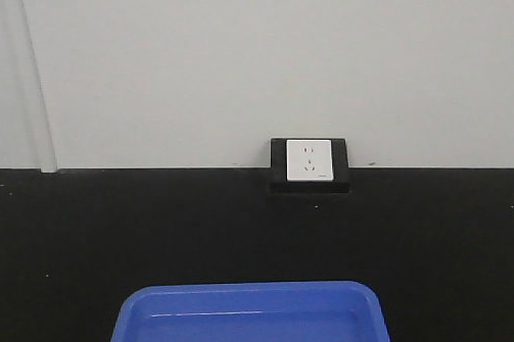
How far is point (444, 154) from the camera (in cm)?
100.5
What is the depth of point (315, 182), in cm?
92.1
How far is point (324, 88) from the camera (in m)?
0.94
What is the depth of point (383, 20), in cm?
88.7
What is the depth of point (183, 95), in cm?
94.3
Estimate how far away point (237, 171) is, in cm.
100.9
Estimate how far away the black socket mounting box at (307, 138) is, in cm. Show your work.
Edges: (270, 139), (344, 137)
True size ≈ 14.5 cm
Size in pixels = √((344 − 270)² + (139 − 137)²) = 74 px
Focal length ≈ 500 px
Distance = focal length × true size ÷ size in pixels = 500 × 14.5 ÷ 74 = 98.0 cm
